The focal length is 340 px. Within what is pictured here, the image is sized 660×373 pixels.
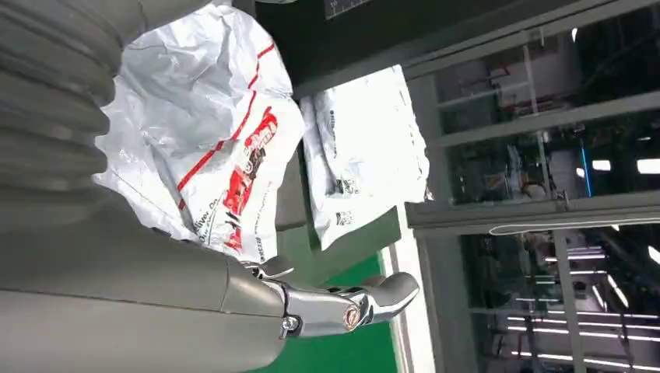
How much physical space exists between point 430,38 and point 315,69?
0.117 m

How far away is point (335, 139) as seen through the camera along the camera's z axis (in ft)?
1.463

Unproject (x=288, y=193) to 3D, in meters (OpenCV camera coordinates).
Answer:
(-0.049, 0.005, 0.387)

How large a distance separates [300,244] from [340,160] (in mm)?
124

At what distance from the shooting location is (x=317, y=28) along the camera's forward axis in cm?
34.1

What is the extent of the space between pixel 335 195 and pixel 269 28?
222mm

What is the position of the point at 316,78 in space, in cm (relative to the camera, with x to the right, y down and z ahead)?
(-1.6, -11.5, 34.8)

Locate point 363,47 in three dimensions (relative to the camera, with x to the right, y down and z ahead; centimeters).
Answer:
(3.0, -13.3, 31.5)

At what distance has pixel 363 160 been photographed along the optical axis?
483mm

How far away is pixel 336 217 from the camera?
473mm

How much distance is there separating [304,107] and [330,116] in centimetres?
3.9

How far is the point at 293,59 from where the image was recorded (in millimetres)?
358

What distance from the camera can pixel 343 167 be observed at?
0.460m

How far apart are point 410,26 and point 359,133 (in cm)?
19.8

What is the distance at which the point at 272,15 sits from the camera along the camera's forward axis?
0.371m

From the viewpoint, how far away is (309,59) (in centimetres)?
34.8

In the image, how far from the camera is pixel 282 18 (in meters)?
0.364
